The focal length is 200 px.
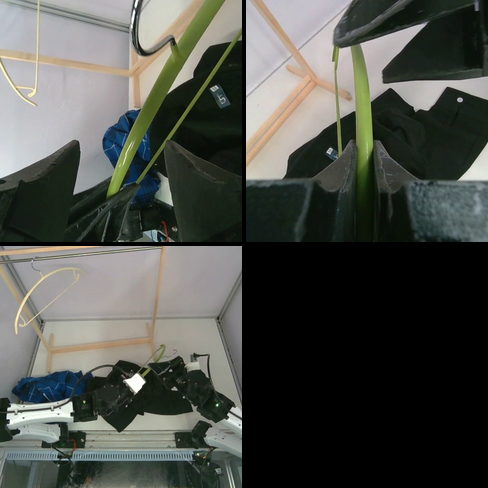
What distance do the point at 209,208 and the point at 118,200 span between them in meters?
0.128

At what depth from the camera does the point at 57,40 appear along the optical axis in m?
0.835

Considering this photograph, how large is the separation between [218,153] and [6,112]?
73.5 cm

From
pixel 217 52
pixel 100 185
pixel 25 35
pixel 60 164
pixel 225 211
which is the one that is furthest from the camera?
pixel 25 35

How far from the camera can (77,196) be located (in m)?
0.201

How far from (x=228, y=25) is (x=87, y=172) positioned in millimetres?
695

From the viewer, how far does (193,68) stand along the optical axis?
19.33 inches

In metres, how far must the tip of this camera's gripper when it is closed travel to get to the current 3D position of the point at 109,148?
0.496

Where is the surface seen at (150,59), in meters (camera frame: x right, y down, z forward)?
(0.100, -0.213, 0.676)

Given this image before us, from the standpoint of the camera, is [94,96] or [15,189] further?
[94,96]

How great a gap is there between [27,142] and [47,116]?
0.124 metres

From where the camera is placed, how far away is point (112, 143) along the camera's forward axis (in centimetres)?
63.9

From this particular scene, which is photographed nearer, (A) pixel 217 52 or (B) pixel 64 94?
(A) pixel 217 52

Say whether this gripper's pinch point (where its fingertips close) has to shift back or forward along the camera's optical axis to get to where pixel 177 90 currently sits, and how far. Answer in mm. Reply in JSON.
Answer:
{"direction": "forward", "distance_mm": 159}

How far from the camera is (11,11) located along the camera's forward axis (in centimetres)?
77.9

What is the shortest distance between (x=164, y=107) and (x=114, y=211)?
0.202 metres

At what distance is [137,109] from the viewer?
2.526 feet

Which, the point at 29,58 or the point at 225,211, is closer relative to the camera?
the point at 225,211

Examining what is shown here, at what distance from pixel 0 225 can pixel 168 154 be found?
105mm

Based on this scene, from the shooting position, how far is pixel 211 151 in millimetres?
336

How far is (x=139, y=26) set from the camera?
0.805 meters

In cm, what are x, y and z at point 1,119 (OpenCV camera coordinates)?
(-44.2, -0.5, 72.8)

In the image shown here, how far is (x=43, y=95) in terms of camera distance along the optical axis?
0.792 metres

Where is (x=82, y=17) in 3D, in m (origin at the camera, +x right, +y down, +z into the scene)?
(-0.168, -0.456, 0.868)

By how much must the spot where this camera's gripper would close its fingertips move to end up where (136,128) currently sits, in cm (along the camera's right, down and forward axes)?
(1.2, -1.1, 0.0)

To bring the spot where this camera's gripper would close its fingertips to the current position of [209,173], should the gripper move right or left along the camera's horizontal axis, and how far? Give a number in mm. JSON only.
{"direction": "right", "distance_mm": 37}

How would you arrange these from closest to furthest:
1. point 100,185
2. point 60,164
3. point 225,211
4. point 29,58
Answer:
1. point 225,211
2. point 60,164
3. point 100,185
4. point 29,58
